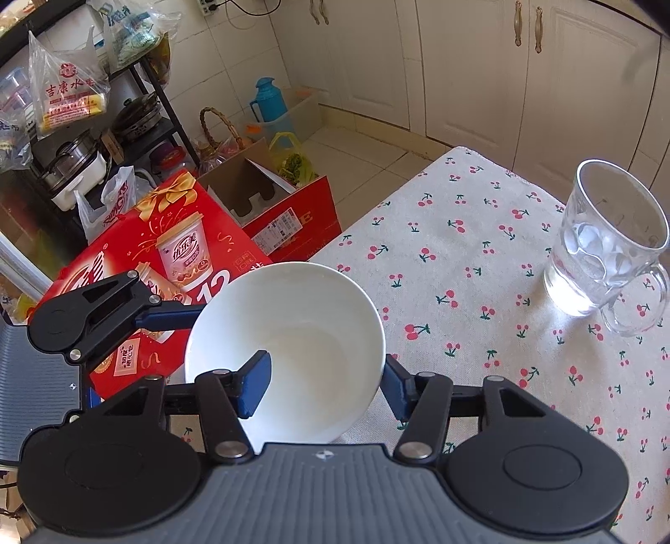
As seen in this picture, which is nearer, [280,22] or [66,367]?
[66,367]

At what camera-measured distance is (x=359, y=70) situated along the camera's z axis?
3.488 ft

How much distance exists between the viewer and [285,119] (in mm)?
1262

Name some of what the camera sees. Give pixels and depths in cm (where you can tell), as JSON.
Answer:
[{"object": "white bowl", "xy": [289, 335], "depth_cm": 17.3}, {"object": "glass mug", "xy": [607, 260]}]

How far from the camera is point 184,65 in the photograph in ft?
3.406

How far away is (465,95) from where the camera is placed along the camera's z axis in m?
0.809

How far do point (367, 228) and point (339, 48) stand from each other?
1.217 meters

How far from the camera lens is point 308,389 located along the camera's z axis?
16.2cm

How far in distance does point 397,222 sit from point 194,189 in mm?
306

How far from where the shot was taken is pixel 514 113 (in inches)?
28.12

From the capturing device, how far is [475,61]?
67.9 cm

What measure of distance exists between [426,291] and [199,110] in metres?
1.482

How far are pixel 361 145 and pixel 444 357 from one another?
1.316m

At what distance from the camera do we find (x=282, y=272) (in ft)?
0.550

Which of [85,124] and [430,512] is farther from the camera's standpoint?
[85,124]

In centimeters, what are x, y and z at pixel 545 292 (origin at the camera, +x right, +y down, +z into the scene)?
(17.3, 0.4, 20.1)

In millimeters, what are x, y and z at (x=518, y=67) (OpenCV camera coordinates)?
(546, -622, 585)

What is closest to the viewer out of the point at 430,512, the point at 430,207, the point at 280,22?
the point at 430,512
